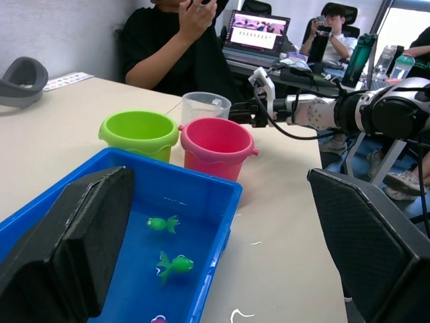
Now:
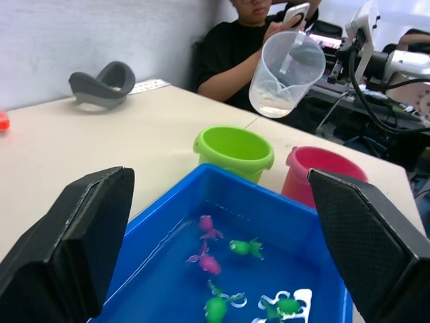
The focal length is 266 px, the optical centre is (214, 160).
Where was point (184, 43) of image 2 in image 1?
[102, 32]
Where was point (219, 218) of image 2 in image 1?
hidden
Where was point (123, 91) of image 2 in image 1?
[35, 88]
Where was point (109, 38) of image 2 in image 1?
[10, 32]
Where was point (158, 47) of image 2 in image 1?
[73, 38]
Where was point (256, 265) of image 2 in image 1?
[162, 234]
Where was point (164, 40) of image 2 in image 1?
[78, 31]
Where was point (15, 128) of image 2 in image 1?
out of view
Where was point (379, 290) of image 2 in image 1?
on the gripper
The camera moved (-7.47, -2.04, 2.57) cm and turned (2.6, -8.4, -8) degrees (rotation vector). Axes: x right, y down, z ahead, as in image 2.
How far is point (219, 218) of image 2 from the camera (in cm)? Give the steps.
In image 1: hidden, so can't triangulate
Estimated depth ≈ 34.5 cm
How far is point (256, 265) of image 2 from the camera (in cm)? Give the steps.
In image 1: (162, 234)
Lens distortion: small
Without the rotation = (162, 234) rotated by (-2.6, 8.4, 8) degrees = (191, 240)
Parallax in x = 191 - 256 = -65 px
Pixels from centre = 191 - 214 = -23 px
Depth = (focal length · move right - pixels from centre · move ahead) / parallax = (266 · (-7.47) - (-23) · 2.57) / (-65) = (-1987.02 - (-59.11)) / (-65) = -1927.91 / (-65) = 29.7 cm
